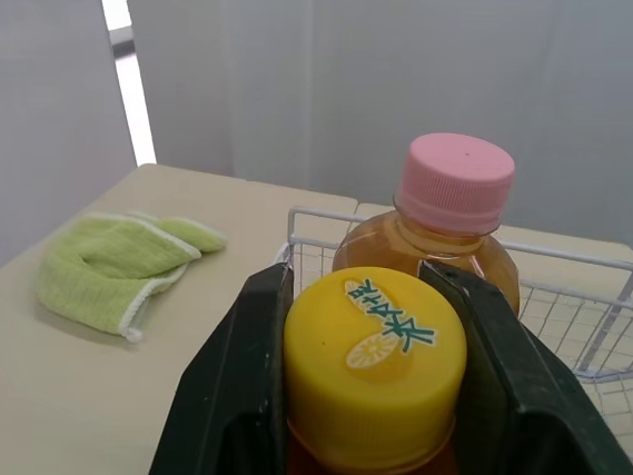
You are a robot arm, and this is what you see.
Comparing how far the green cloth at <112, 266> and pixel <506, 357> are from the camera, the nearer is pixel <506, 357>.
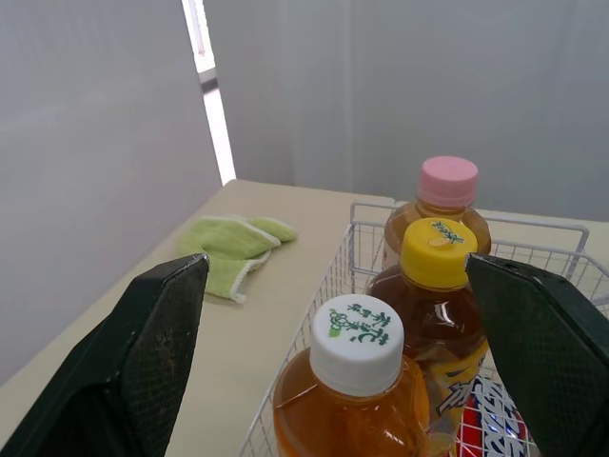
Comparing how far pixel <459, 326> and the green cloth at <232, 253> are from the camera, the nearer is pixel <459, 326>.
